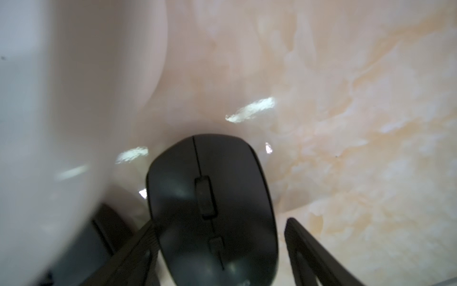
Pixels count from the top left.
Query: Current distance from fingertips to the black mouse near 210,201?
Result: 4.0 cm
